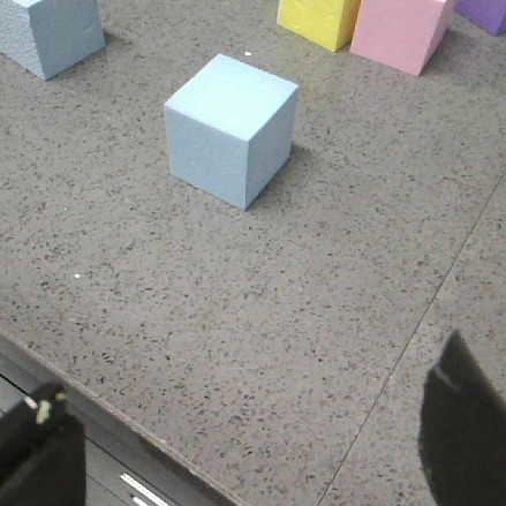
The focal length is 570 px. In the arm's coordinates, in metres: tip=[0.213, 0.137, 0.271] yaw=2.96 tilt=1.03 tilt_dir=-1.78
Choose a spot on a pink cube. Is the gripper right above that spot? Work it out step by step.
Pink cube: at (399, 34)
Spot straight below the gripper: below the image
Gap right in the image ≈ 0.125 m
Gap up in the image ≈ 0.358 m
Image right, in the arm's axes = (cos(yaw), sin(yaw)) = (cos(2.96), sin(2.96)) = (-0.984, 0.181)
Image up, in the arm's axes = (-sin(yaw), cos(yaw)) = (-0.181, -0.984)
Move = gap right × image right + gap up × image up = 0.125 × (-0.984, 0.181) + 0.358 × (-0.181, -0.984) = (-0.188, -0.330) m
Goal = tip + move = (0.213, 0.137) + (-0.188, -0.330) = (0.025, -0.193) m
Length of the move = √((-0.188)² + (-0.330)²) = 0.380 m
Lined up (within 0.02 m)? 0.380 ≥ 0.02, so no
